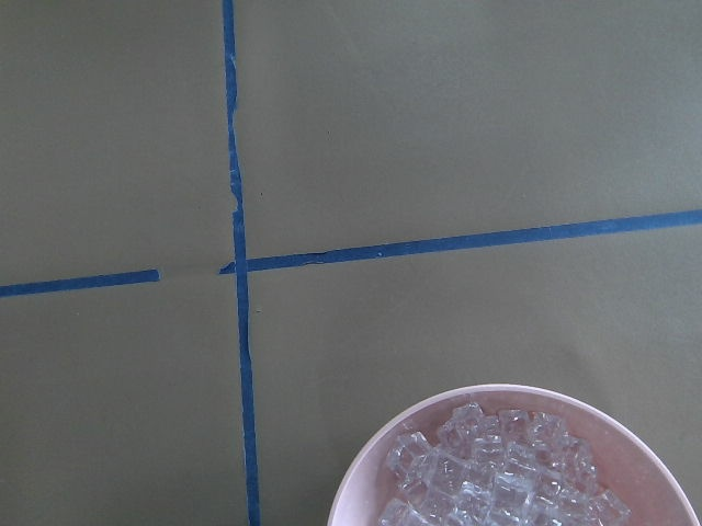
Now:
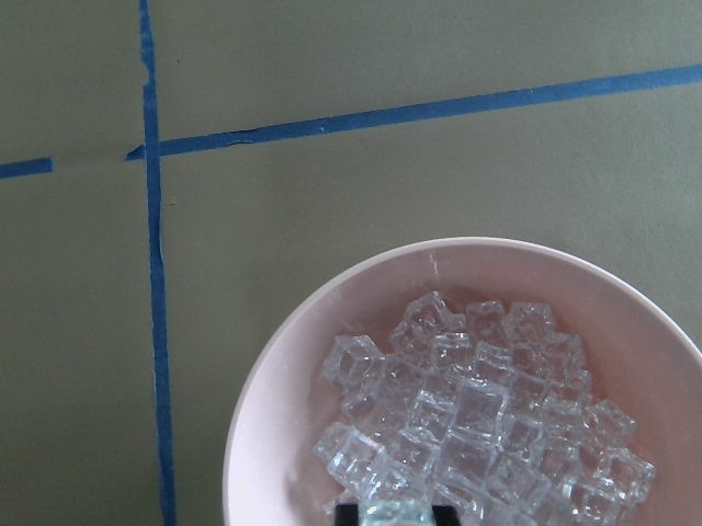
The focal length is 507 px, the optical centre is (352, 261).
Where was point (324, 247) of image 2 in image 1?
[381, 350]
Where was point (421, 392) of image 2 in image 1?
[465, 483]
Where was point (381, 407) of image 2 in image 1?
[432, 491]
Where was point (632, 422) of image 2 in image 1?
[628, 511]
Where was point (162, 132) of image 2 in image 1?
[249, 251]
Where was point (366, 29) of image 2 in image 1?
[415, 172]
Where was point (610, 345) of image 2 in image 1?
[610, 454]
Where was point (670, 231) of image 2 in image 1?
[662, 347]
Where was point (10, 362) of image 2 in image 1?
[126, 436]
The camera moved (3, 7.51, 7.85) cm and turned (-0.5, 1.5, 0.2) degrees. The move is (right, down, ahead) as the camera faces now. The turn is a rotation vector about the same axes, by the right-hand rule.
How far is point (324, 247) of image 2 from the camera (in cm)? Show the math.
Same point in image 1: (381, 350)
Lens distortion: small
Without the rotation = (381, 350) rotated by (0.5, -1.5, -0.2) degrees = (368, 345)
Shift in y = 345 − 247 = 98 px
Pixels from centre = 345 − 261 = 84 px
Depth = (focal length × move down − pixels from centre × move ahead) ÷ shift = (507 × 7.51 − 84 × 7.85) ÷ 98 = (3807.57 − 659.4) ÷ 98 = 3148.17 ÷ 98 = 32.1 cm
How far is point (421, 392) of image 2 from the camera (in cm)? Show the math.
Same point in image 1: (465, 483)
Lens distortion: small
Without the rotation = (465, 483) rotated by (0.5, -1.5, -0.2) degrees = (452, 476)
Shift in y = 476 − 392 = 84 px
Pixels from centre = 476 − 261 = 215 px
Depth = (focal length × move down − pixels from centre × move ahead) ÷ shift = (507 × 7.51 − 215 × 7.85) ÷ 84 = (3807.57 − 1687.75) ÷ 84 = 2119.82 ÷ 84 = 25.2 cm
